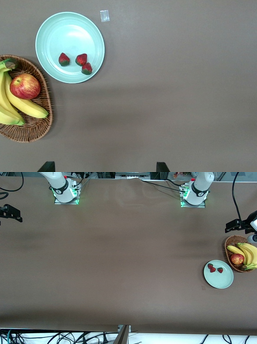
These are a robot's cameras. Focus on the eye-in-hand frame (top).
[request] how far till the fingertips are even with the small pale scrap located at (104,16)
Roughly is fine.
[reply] I'd say 14 inches.
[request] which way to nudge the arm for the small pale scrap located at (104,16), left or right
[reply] Left.
